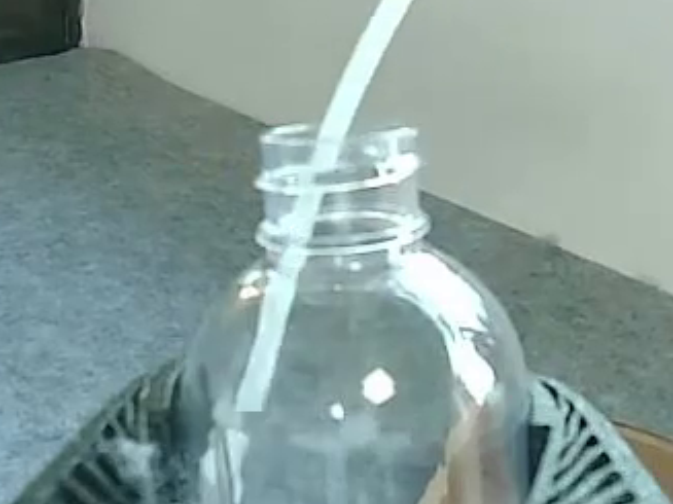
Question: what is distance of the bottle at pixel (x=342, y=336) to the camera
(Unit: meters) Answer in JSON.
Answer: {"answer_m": 0.107}

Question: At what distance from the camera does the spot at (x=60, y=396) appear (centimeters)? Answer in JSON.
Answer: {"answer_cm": 41.0}

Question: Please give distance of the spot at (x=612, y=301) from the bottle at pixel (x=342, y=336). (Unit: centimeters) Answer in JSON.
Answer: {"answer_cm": 43.3}

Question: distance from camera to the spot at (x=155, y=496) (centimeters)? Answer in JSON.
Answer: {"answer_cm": 10.2}

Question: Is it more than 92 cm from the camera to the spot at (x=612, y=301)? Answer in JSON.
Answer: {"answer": false}

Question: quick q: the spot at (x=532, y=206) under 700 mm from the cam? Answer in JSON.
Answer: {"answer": true}

